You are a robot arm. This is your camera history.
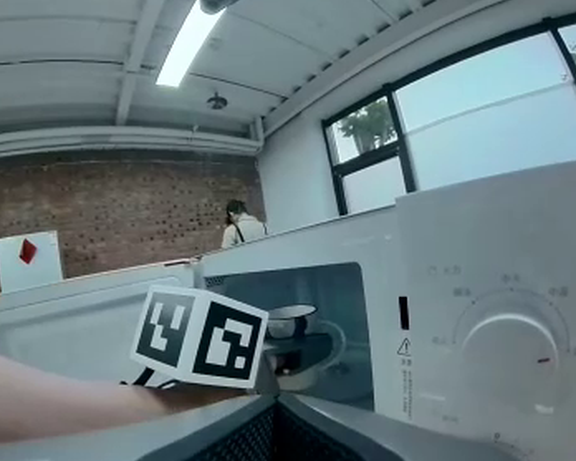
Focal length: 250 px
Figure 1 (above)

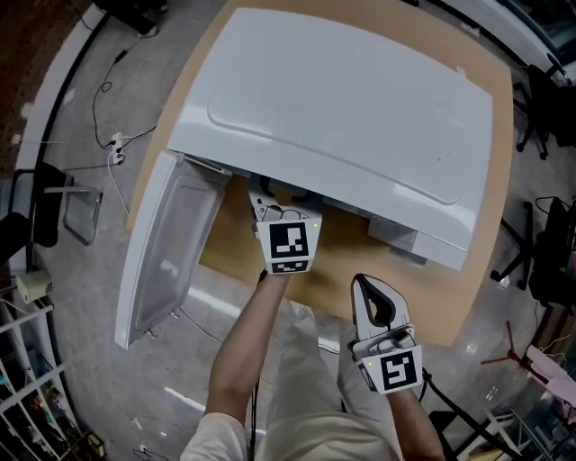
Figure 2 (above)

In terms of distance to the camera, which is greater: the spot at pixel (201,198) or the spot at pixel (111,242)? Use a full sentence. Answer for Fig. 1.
Looking at the spot at pixel (201,198) and the spot at pixel (111,242), the one further back is the spot at pixel (201,198).
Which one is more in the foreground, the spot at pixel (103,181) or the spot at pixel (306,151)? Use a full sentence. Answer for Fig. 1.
Comparing the spot at pixel (103,181) with the spot at pixel (306,151), the nearer to the camera is the spot at pixel (103,181).
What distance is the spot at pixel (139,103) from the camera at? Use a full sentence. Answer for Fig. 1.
The range from the camera to the spot at pixel (139,103) is 2.42 metres.
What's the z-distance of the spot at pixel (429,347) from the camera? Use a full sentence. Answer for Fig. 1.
In camera coordinates, the spot at pixel (429,347) has a depth of 0.11 metres.
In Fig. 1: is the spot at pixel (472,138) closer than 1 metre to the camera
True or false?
False
